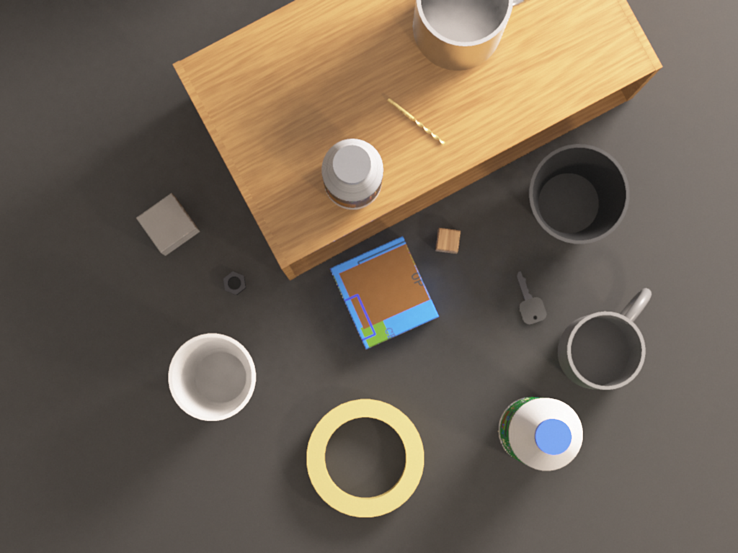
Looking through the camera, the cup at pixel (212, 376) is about 1.64 m away.
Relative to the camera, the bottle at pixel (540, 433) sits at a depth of 1.45 m.
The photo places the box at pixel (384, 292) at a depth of 1.62 m.
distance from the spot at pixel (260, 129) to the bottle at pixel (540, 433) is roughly 0.35 m
